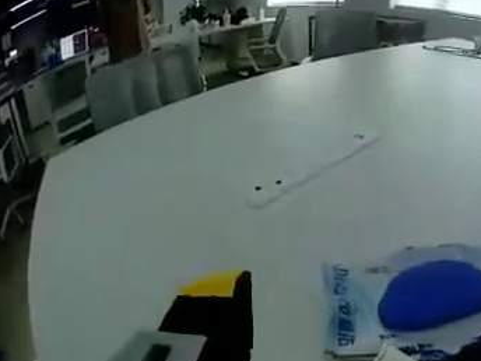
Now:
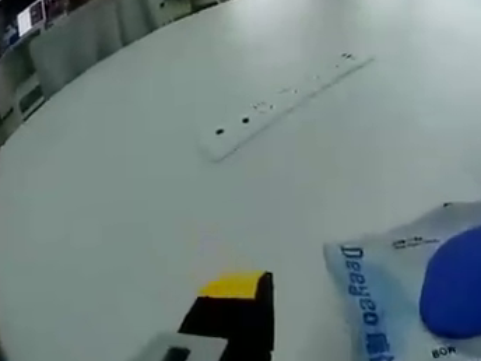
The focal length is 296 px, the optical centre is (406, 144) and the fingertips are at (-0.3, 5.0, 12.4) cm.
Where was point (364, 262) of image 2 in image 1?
[347, 278]
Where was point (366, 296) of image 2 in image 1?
[344, 297]
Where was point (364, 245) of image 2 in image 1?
[349, 268]
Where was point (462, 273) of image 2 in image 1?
[413, 291]
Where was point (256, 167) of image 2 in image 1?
[285, 215]
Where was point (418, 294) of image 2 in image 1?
[378, 302]
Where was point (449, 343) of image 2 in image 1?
[393, 332]
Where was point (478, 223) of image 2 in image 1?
[429, 260]
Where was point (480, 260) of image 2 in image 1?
[424, 283]
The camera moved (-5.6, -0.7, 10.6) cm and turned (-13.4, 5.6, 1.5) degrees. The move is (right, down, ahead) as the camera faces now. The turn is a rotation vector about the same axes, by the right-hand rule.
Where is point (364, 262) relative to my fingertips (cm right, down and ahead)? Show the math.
In image 1: (347, 278)
Lens distortion: too large to triangulate
Depth by eye ≈ 18.3 cm
Right of the camera ≈ -2.8 cm
Down from the camera ≈ 7.8 cm
Offset = (right, down, depth) - fingertips = (-2.8, 7.8, 18.3) - (-0.3, 5.0, 12.4) = (-2.5, 2.8, 5.9) cm
Between the fingers? no
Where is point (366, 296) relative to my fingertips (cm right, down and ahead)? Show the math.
In image 1: (344, 297)
Lens distortion: too large to triangulate
Depth by eye ≈ 16.0 cm
Right of the camera ≈ -2.4 cm
Down from the camera ≈ 9.2 cm
Offset = (right, down, depth) - fingertips = (-2.4, 9.2, 16.0) - (-0.3, 5.0, 12.4) = (-2.1, 4.2, 3.6) cm
Between the fingers? no
